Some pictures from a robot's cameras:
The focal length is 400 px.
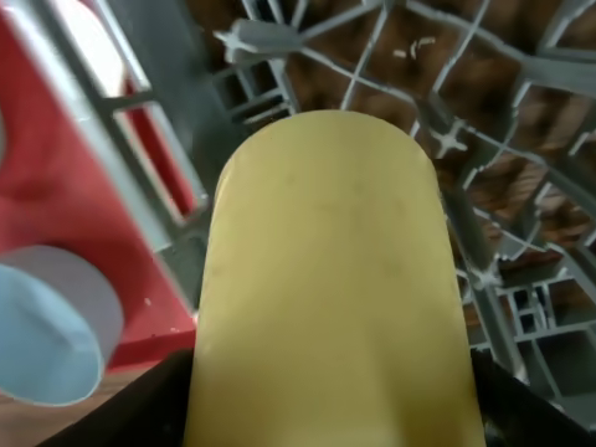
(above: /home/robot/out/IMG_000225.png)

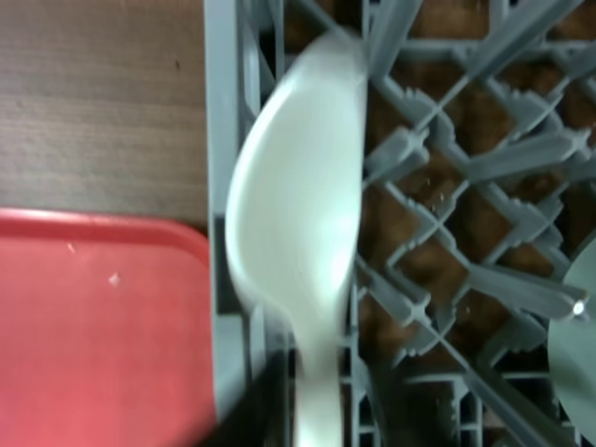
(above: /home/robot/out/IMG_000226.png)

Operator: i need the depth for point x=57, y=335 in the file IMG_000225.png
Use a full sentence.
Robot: Point x=57, y=335 in the file IMG_000225.png is at a depth of 32.5 cm.
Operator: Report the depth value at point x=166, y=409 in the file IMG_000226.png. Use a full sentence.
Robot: The range from the camera to point x=166, y=409 in the file IMG_000226.png is 21.6 cm.
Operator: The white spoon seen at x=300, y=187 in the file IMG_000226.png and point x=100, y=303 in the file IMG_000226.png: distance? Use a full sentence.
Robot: Measured in 3D, the distance from the white spoon seen at x=300, y=187 in the file IMG_000226.png to point x=100, y=303 in the file IMG_000226.png is 15.4 cm.
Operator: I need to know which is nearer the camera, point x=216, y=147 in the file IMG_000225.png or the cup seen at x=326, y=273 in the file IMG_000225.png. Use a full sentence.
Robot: Weighing point x=216, y=147 in the file IMG_000225.png against the cup seen at x=326, y=273 in the file IMG_000225.png for camera distance, the nearer is the cup seen at x=326, y=273 in the file IMG_000225.png.
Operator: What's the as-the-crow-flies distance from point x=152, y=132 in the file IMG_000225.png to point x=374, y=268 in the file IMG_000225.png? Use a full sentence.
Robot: The distance of point x=152, y=132 in the file IMG_000225.png from point x=374, y=268 in the file IMG_000225.png is about 19.7 cm.
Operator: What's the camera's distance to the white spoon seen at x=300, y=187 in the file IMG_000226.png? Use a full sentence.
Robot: The white spoon seen at x=300, y=187 in the file IMG_000226.png lies at roughly 11.4 cm from the camera.
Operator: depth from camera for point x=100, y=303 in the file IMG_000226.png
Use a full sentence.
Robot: Point x=100, y=303 in the file IMG_000226.png sits 21.6 cm from the camera.
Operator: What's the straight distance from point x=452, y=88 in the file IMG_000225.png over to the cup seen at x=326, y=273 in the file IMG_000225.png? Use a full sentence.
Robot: The straight-line distance between point x=452, y=88 in the file IMG_000225.png and the cup seen at x=326, y=273 in the file IMG_000225.png is 15.9 cm.
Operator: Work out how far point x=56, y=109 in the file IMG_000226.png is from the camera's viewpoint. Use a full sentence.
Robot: From the lens, point x=56, y=109 in the file IMG_000226.png is about 22.0 cm away.
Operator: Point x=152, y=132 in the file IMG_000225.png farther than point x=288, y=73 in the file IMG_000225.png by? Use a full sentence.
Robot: The extra depth of point x=152, y=132 in the file IMG_000225.png over point x=288, y=73 in the file IMG_000225.png is 3.4 cm.
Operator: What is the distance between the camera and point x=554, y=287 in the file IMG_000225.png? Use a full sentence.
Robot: From the lens, point x=554, y=287 in the file IMG_000225.png is about 23.2 cm away.
